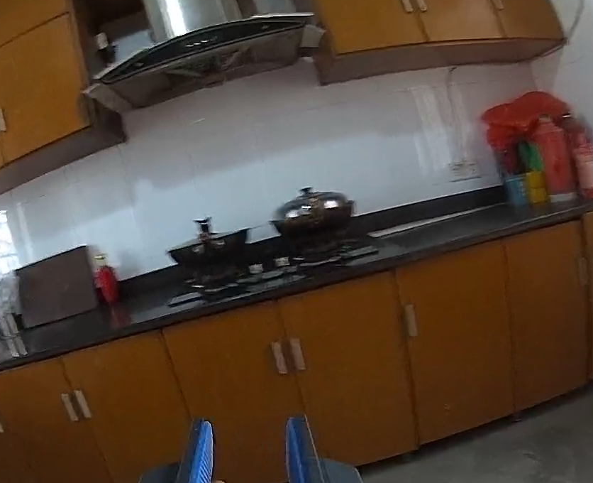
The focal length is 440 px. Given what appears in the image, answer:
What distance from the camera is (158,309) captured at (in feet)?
4.70

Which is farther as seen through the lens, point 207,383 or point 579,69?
point 579,69

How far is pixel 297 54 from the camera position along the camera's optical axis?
5.760 ft

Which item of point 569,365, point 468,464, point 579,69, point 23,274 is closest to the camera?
point 468,464

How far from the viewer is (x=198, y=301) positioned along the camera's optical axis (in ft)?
4.55

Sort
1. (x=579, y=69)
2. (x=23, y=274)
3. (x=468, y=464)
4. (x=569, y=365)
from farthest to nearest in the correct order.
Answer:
(x=23, y=274) > (x=579, y=69) > (x=569, y=365) > (x=468, y=464)

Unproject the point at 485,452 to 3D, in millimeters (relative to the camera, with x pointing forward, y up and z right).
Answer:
(1344, -719, 706)

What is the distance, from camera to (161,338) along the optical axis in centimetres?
131.7

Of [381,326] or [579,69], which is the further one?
[579,69]

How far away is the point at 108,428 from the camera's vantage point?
1.32 meters

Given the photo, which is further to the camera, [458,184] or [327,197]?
[458,184]

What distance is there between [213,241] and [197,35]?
725 millimetres

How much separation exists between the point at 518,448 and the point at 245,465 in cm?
99.7

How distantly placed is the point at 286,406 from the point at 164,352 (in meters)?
0.44

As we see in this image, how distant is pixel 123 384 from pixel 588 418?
1736 mm

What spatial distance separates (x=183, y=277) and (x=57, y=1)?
1336 millimetres

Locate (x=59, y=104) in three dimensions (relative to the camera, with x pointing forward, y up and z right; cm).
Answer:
(143.8, 55.8, -87.1)

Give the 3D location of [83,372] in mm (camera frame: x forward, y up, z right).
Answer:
(1302, -424, -718)

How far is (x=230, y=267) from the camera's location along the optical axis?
156.4cm

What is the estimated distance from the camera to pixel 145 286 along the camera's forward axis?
6.026 ft

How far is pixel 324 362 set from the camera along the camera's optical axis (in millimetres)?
1361

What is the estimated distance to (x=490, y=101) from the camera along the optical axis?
6.305ft

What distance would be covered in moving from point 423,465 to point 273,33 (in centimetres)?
161.4
